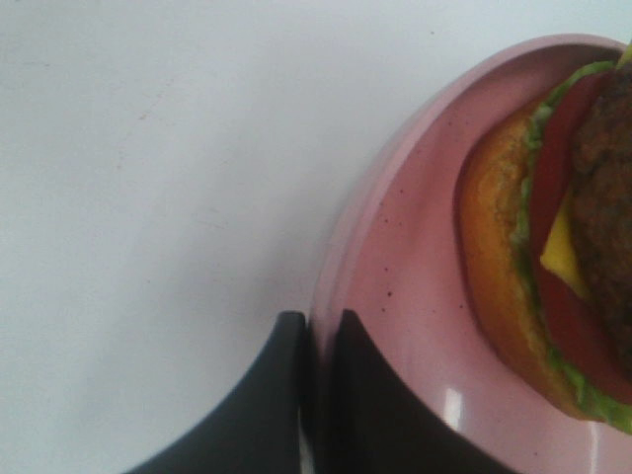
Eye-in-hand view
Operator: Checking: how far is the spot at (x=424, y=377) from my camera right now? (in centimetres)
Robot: 14.6
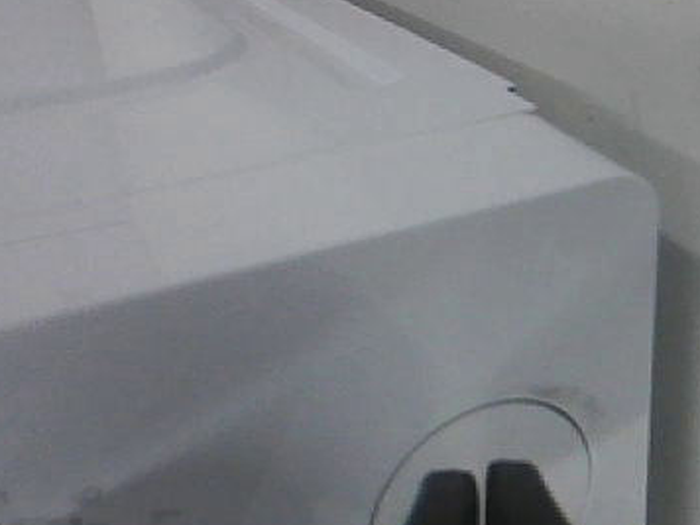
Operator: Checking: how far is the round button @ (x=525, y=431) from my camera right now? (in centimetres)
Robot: 13.1
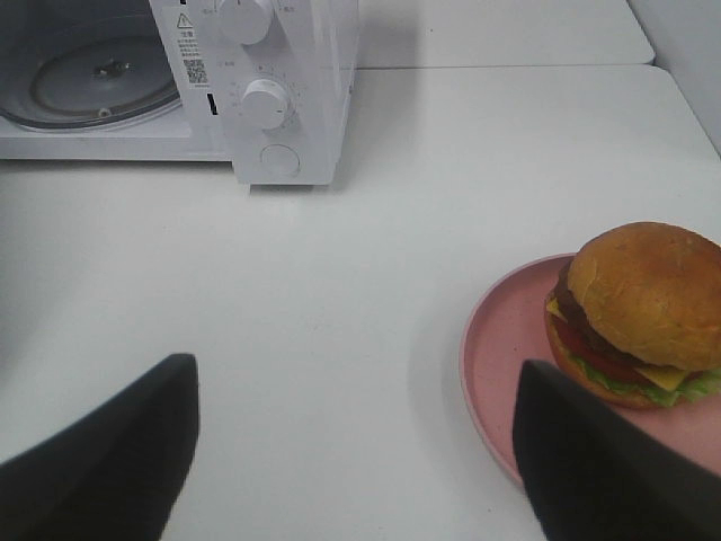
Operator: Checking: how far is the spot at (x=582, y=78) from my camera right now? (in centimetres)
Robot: 64.1
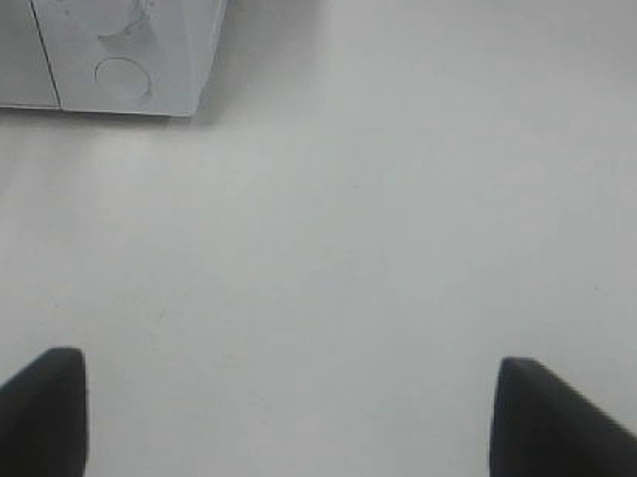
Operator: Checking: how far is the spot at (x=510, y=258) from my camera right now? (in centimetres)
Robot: 46.2
